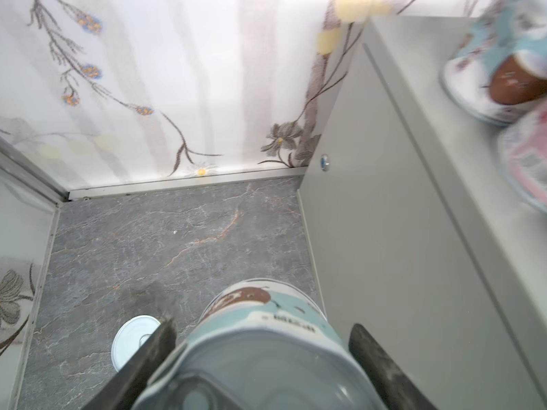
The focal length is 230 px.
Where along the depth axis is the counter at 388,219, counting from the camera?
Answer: 0.236 meters.
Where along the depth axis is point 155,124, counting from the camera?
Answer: 0.407 meters.
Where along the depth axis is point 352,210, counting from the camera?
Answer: 0.304 meters.
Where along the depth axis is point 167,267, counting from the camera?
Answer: 0.437 meters.
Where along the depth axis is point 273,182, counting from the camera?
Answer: 0.552 meters.
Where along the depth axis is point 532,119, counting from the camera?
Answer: 0.155 meters.
